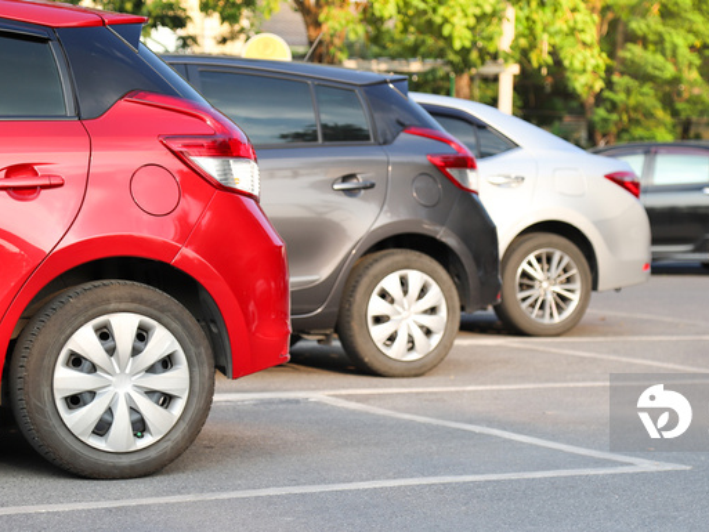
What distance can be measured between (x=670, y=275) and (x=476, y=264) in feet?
32.2

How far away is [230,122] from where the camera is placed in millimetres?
5713

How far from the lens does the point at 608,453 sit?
241 inches

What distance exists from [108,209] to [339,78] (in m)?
3.23

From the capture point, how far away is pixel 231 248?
5599 mm

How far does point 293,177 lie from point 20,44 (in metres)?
2.70

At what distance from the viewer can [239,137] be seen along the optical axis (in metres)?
5.66

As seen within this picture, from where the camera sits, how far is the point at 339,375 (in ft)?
28.2

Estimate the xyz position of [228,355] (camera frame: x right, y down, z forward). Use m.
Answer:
(-0.49, 0.35, 5.71)

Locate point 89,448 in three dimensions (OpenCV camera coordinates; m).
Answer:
(-0.96, 0.66, 5.37)

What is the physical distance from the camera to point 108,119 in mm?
5423

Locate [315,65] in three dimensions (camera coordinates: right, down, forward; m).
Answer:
(-0.22, -1.15, 8.41)

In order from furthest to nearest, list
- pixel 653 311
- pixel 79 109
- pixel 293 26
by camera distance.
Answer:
pixel 293 26 > pixel 653 311 > pixel 79 109

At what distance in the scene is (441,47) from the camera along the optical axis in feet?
83.3

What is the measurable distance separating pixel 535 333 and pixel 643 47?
38.5 meters

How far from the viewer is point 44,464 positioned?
226 inches

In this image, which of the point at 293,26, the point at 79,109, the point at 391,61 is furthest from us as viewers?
the point at 293,26

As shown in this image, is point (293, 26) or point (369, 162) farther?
point (293, 26)

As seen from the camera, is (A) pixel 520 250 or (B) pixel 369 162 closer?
(B) pixel 369 162

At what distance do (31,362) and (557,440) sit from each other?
2385 millimetres

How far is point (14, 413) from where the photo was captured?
17.4 ft

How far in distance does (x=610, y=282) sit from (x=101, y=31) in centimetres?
597
